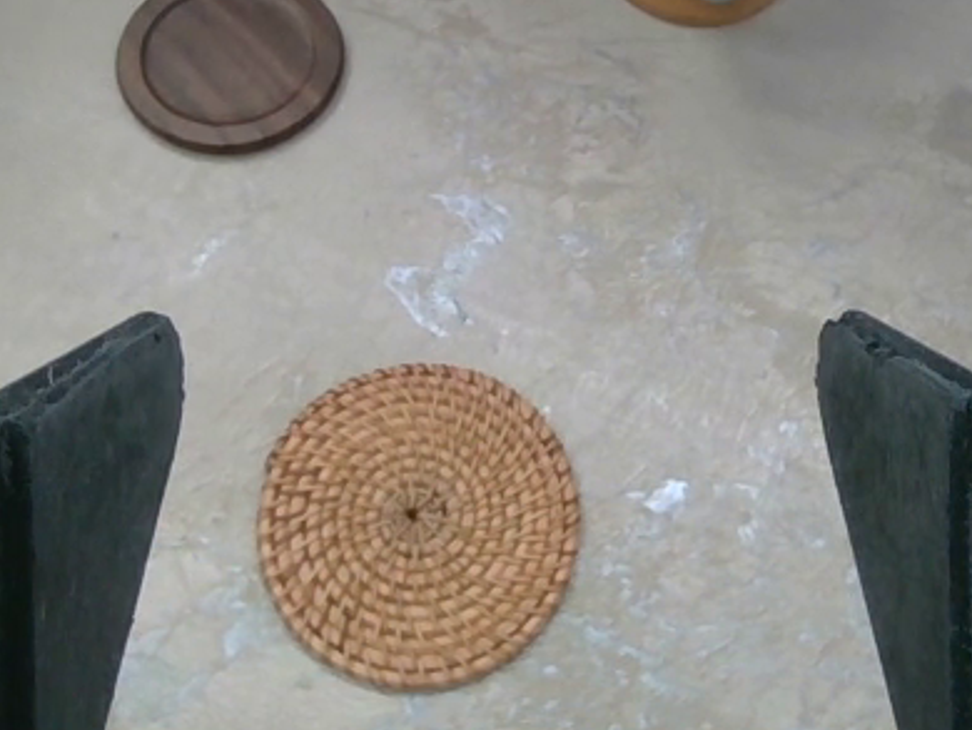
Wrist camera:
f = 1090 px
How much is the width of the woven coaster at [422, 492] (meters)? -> I'd estimate 0.106 m.
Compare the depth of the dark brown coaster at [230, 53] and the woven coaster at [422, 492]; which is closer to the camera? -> That's the woven coaster.
